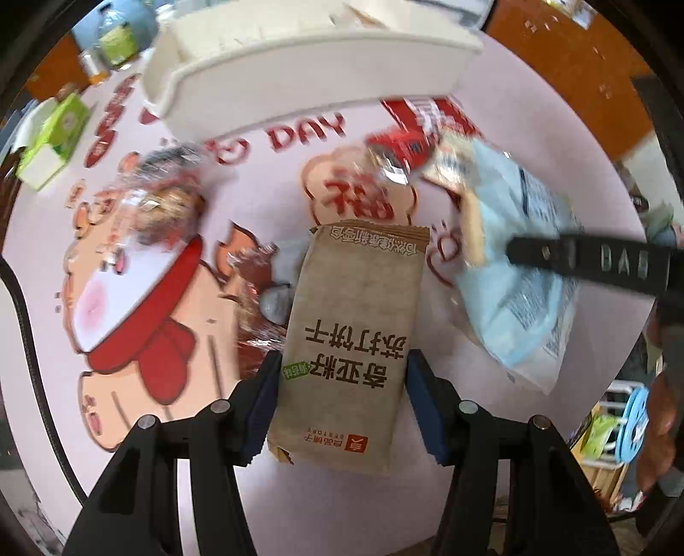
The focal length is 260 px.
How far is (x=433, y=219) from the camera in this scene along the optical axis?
0.181 m

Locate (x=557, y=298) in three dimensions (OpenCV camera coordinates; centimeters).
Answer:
(13.1, 0.5, 11.9)

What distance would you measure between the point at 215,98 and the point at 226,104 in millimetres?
12

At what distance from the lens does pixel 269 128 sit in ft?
0.635

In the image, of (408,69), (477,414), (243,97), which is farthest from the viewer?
(408,69)

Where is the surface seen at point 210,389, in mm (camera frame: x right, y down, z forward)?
(-81, 62, 142)

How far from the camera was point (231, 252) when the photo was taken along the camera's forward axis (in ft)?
0.538

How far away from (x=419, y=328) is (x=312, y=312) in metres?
0.080

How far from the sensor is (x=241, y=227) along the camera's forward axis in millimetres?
169

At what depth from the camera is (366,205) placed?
17.9 cm

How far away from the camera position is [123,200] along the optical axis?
0.120 metres

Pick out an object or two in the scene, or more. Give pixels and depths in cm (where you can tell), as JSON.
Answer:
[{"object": "green tissue box", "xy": [51, 145]}, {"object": "white tray", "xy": [299, 56]}, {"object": "brown cracker packet", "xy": [351, 342], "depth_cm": 11.0}, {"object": "clear-wrapped snack", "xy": [157, 205]}, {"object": "dark brown-and-grey packet", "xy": [265, 291]}]

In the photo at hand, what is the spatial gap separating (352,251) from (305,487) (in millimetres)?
145

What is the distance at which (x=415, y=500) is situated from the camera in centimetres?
13.1

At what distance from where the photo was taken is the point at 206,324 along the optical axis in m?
0.151

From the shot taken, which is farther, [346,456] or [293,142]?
[293,142]

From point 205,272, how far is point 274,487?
0.489ft

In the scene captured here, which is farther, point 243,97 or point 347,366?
point 243,97
